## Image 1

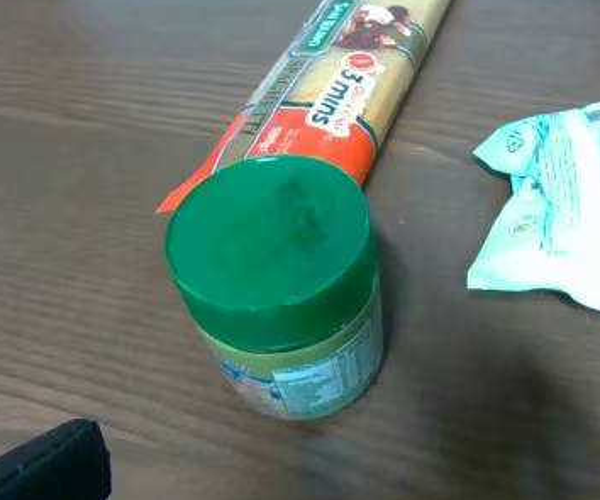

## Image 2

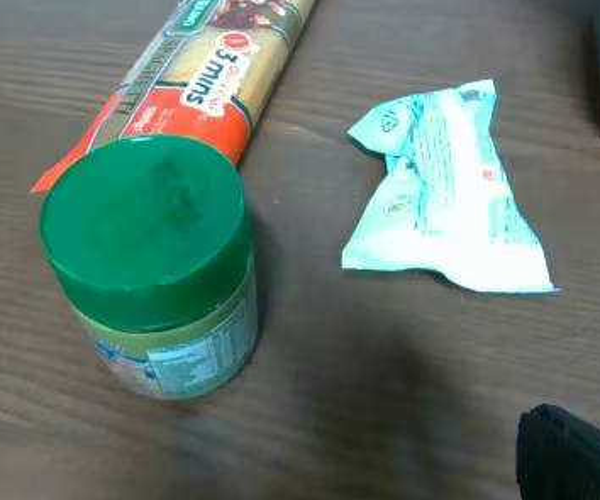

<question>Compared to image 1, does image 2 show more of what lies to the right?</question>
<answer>Yes</answer>
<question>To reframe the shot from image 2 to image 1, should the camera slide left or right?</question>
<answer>Left</answer>
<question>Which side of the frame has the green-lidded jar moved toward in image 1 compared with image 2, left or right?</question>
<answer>Right</answer>
